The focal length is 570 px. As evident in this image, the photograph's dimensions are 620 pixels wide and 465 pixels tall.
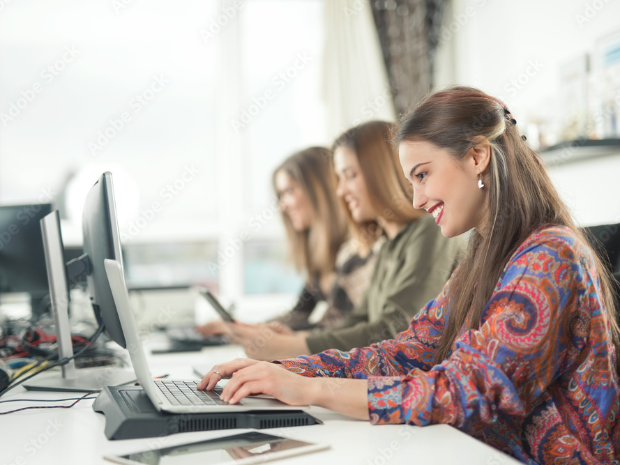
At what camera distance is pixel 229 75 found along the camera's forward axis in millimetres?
3349

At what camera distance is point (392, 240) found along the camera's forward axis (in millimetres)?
1825

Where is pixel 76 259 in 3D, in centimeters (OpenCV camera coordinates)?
(-51, 6, 123)

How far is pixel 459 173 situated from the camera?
106cm

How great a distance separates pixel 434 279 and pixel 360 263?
1.93ft

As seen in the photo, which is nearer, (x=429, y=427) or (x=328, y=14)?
(x=429, y=427)

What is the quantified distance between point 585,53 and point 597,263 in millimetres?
1547

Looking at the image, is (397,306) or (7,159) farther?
(7,159)

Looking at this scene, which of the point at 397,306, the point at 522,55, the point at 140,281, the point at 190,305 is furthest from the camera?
the point at 140,281

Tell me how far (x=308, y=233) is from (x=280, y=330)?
706 millimetres

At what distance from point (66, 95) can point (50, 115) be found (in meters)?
0.14

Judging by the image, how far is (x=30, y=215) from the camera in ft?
5.48

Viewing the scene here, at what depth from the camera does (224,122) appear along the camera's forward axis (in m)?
3.36

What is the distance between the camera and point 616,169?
206 cm

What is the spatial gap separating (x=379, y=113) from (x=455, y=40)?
0.65 meters

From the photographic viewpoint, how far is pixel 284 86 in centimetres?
346

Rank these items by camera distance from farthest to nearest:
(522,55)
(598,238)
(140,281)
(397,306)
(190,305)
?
(140,281), (522,55), (190,305), (397,306), (598,238)

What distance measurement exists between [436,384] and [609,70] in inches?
67.6

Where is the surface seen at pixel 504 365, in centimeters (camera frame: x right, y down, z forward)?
(28, 19, 82)

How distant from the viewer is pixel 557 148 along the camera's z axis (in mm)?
2175

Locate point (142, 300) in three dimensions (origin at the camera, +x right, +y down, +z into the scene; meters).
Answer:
(-0.66, 0.27, 2.25)

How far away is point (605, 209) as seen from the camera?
7.04ft
